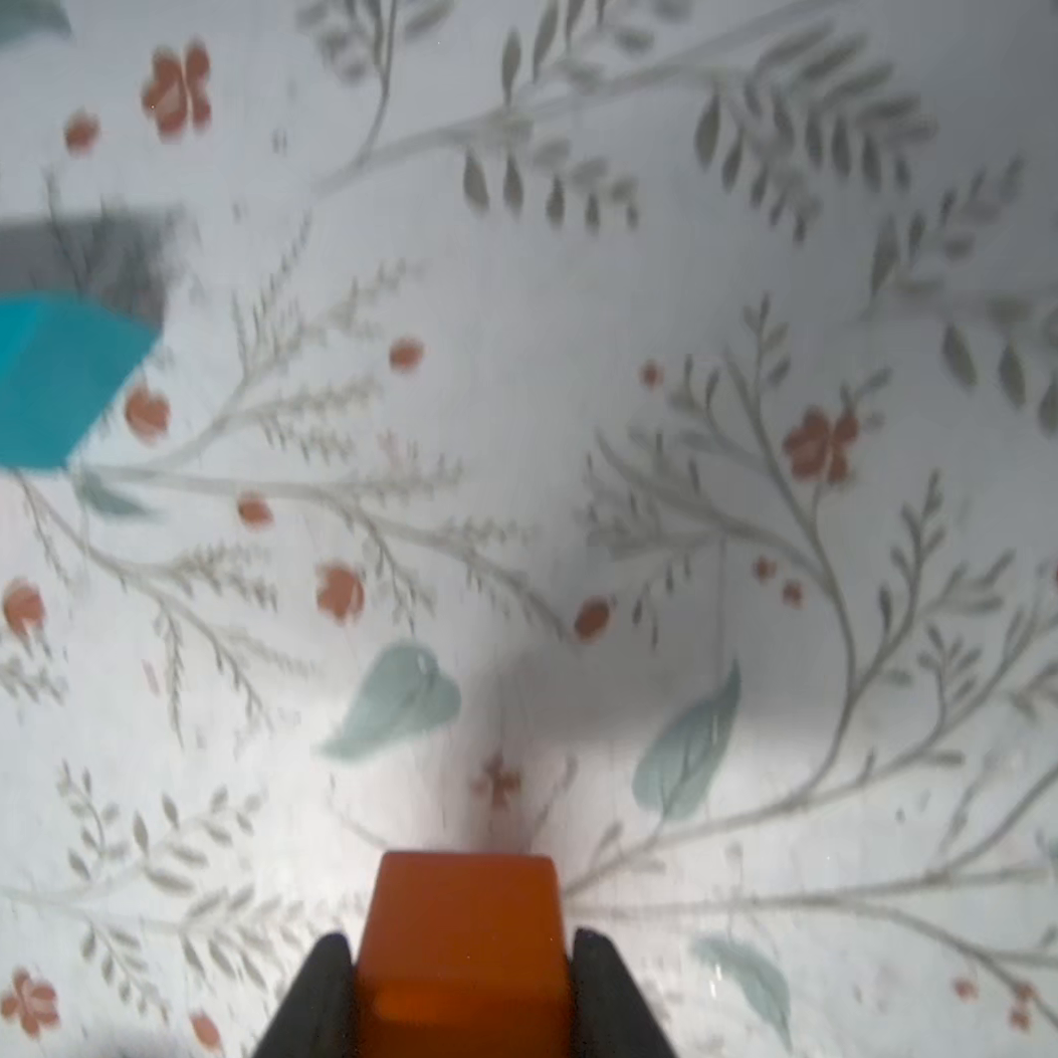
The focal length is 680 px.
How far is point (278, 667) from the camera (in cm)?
14.7
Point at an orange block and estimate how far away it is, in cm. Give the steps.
Location: (465, 965)
Opposite edges: (359, 1028), (570, 1033)
Apparent size = sqrt((570 - 359)^2 + (1033 - 1028)^2) = 211 px
Physical size ≈ 2.5 cm
Depth = focal length * physical size / apparent size = 680 * 2.5 / 211 = 8.1 cm
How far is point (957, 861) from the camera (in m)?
0.127
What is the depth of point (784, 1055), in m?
0.136
